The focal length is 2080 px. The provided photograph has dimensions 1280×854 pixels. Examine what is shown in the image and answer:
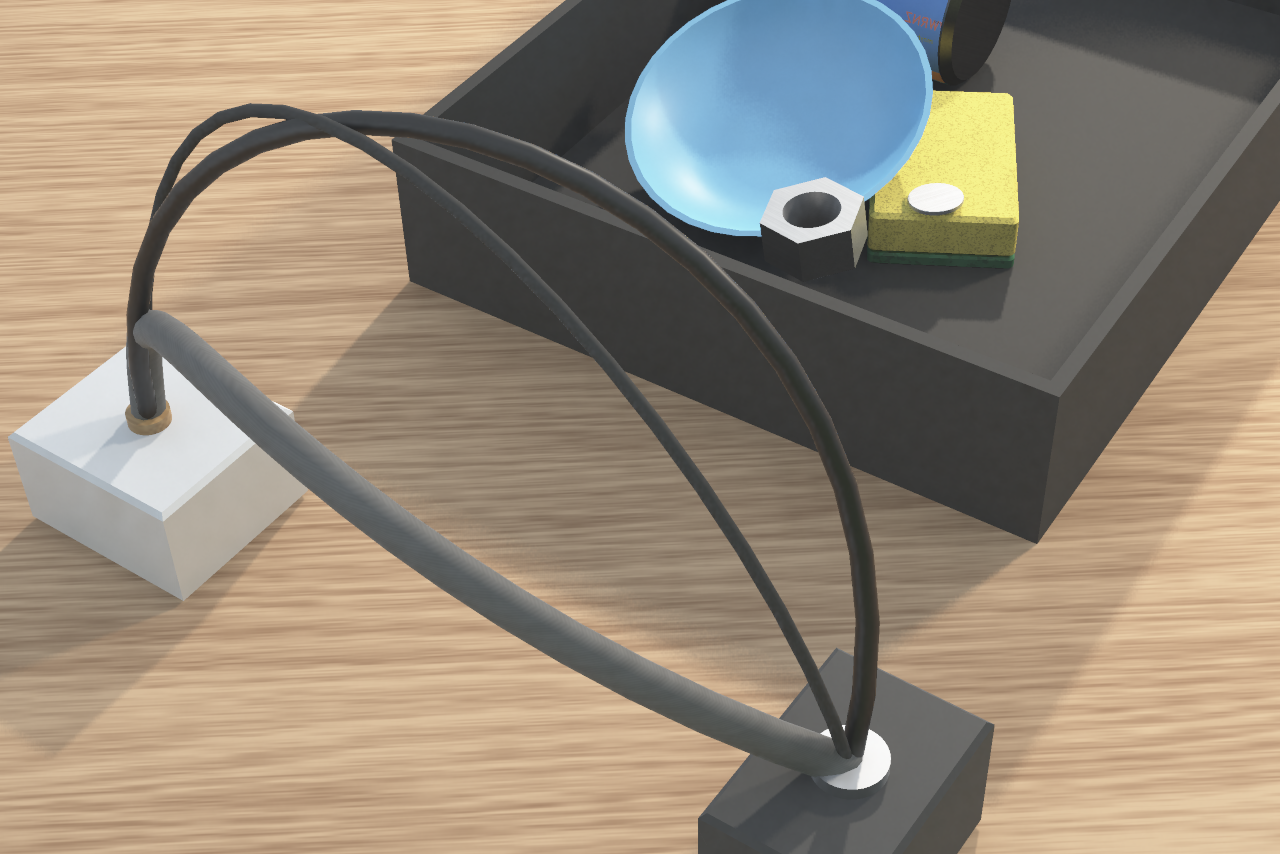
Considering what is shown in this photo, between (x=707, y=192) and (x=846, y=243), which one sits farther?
(x=707, y=192)

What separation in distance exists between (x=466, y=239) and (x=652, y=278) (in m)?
0.095

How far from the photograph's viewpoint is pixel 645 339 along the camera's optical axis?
84.2 cm

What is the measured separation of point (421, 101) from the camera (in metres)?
1.010

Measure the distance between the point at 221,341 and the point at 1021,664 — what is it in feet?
1.196

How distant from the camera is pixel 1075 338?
86.6cm

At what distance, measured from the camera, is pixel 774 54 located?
95.7cm

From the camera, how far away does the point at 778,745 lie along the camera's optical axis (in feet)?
2.050

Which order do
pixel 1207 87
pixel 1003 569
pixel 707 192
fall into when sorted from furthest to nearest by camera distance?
pixel 1207 87
pixel 707 192
pixel 1003 569

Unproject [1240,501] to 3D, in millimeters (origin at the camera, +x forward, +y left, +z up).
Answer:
(798, -231, -29)

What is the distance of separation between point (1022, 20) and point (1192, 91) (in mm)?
98

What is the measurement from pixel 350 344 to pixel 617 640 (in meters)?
0.203

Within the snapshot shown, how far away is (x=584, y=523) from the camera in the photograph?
79.9 cm

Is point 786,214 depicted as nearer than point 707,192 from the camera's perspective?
Yes

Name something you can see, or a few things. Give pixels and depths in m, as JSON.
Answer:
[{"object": "bowl", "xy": [776, 106], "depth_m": 0.946}, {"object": "sponge", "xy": [963, 161], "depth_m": 0.913}]

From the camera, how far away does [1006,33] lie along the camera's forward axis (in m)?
1.036

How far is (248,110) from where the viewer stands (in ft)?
2.067

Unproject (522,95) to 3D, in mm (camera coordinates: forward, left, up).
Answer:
(920, 52, 147)
